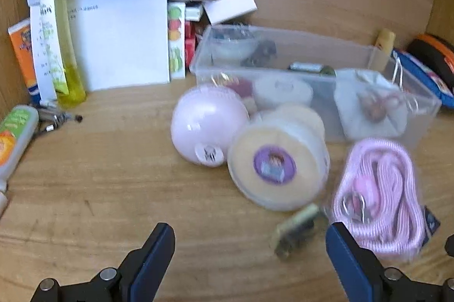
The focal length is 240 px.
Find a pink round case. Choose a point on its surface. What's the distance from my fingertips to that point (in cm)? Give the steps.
Where the fingertips would meet: pixel (250, 226), depth ≈ 13.1 cm
Pink round case: pixel (209, 123), depth ≈ 16.1 cm
Ahead = object depth - fingertip depth = 16.1 - 13.1 = 3.0 cm
Right of the fingertips ≈ -2.9 cm
Down from the fingertips ≈ -6.3 cm
Total distance = √(ahead² + right² + down²) = √(3.0² + (-2.9)² + (-6.3)²) = 7.6 cm
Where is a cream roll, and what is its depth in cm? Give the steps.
Position in the image: (278, 165)
Edges: (229, 170), (327, 151)
Size in the image = √((327 - 229)² + (170 - 151)²) = 100 px
Real size ≈ 6.6 cm
Depth = focal length · real size / size in the image = 240 · 6.6 / 100 = 15.8 cm
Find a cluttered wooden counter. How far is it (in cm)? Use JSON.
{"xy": [105, 185], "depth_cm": 16.9}
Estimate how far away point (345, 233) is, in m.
0.096
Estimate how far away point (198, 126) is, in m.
0.161
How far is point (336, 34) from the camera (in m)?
0.400
